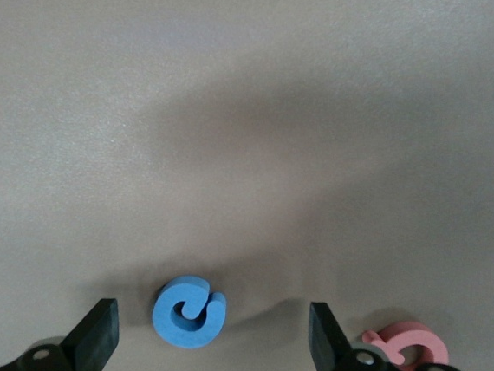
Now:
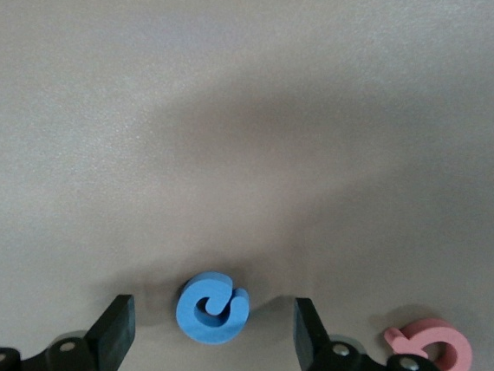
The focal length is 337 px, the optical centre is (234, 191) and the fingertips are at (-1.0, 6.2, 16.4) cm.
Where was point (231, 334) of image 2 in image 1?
[208, 338]
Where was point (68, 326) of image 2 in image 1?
[45, 331]
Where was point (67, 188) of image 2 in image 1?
[41, 192]
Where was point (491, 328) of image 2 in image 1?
[468, 331]
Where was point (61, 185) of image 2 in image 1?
[36, 189]
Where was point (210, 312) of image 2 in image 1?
[186, 316]
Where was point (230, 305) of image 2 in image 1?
[207, 309]
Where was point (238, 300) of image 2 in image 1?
[215, 304]
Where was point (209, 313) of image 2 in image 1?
[185, 317]
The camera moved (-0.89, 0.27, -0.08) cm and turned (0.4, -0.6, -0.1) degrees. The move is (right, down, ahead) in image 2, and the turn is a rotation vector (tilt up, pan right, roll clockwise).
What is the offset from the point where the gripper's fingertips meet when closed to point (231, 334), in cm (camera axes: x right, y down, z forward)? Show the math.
Same point in image 1: (208, 338)
Lens distortion: small
With the camera's turn undone = (208, 338) rotated by (-0.4, 0.6, 0.1) degrees = (211, 341)
Parallax in x = 211 - 231 = -20 px
Pixels from centre = 211 - 234 = -23 px
Depth = (focal length * move right - pixels from centre * move ahead) / parallax = (337 * (-0.89) - (-23) * (-0.08)) / (-20) = (-299.93 - 1.84) / (-20) = -301.77 / (-20) = 15.1 cm
Right of the camera = (x - centre x) * depth / focal length = (231 - 234) * 15.1 / 337 = -0.1 cm
Down from the camera = (y - centre y) * depth / focal length = (334 - 191) * 15.1 / 337 = 6.4 cm
Offset = (right, down, depth) - fingertips = (-0.1, 6.4, 15.1) - (-1.0, 6.2, 16.4) = (0.9, 0.2, -1.3) cm
Is that point where the fingertips would close? yes
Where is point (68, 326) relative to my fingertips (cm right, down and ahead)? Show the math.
Same point in image 1: (45, 331)
Lens distortion: small
With the camera's turn undone = (45, 331) rotated by (-0.4, 0.6, 0.1) degrees = (49, 333)
Parallax in x = 49 - 68 = -19 px
Pixels from centre = 49 - 234 = -185 px
Depth = (focal length * move right - pixels from centre * move ahead) / parallax = (337 * (-0.89) - (-185) * (-0.08)) / (-19) = (-299.93 - 14.8) / (-19) = -314.73 / (-19) = 16.6 cm
Right of the camera = (x - centre x) * depth / focal length = (68 - 234) * 16.6 / 337 = -8.2 cm
Down from the camera = (y - centre y) * depth / focal length = (326 - 191) * 16.6 / 337 = 6.6 cm
Offset = (right, down, depth) - fingertips = (-8.2, 6.6, 16.6) - (-1.0, 6.2, 16.4) = (-7.2, 0.4, 0.2) cm
Is that point where the fingertips would close? no
